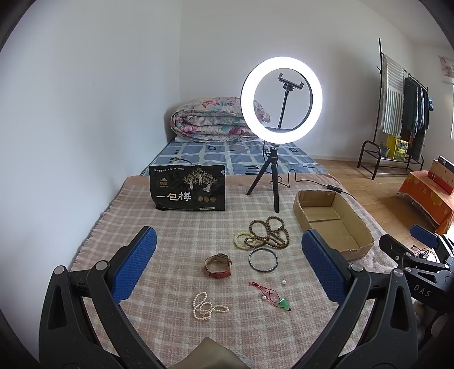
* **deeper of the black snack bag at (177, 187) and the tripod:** The black snack bag
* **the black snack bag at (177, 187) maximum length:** 0.24 m
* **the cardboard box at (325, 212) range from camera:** 0.52 m
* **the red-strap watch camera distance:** 0.37 m
